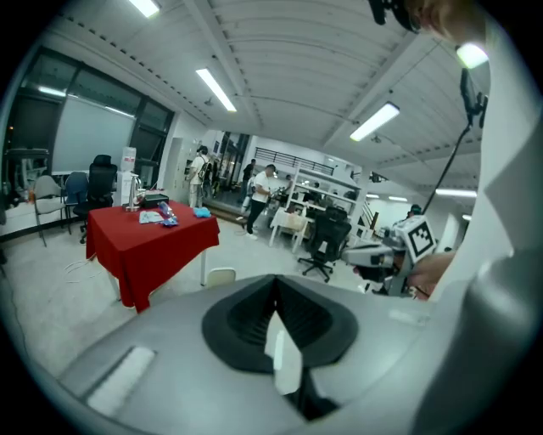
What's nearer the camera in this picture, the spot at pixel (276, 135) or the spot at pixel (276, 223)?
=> The spot at pixel (276, 223).
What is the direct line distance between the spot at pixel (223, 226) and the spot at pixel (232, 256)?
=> 131 centimetres.
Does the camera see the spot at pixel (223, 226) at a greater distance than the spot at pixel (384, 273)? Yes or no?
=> Yes.
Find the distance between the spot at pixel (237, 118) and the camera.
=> 330 centimetres.
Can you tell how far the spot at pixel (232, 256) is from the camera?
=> 197 centimetres.
